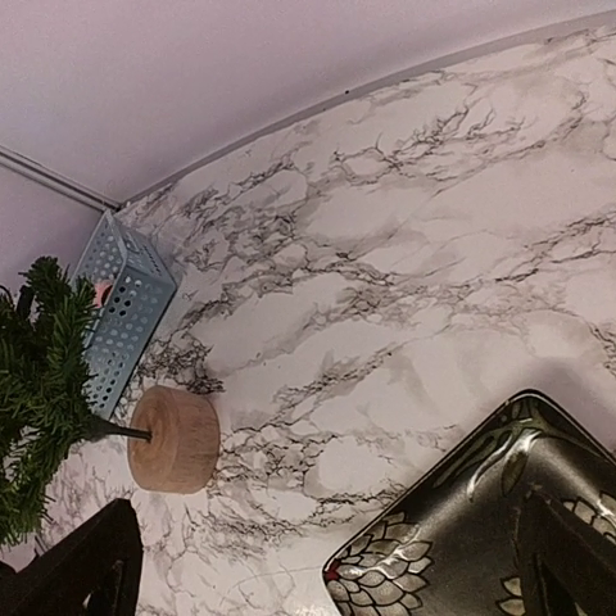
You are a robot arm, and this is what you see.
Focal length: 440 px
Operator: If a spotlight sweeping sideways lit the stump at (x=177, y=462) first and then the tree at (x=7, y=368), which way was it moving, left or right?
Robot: left
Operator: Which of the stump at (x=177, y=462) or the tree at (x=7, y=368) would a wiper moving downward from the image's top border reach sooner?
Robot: the tree
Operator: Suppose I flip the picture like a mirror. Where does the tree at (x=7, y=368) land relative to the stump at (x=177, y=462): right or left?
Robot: right
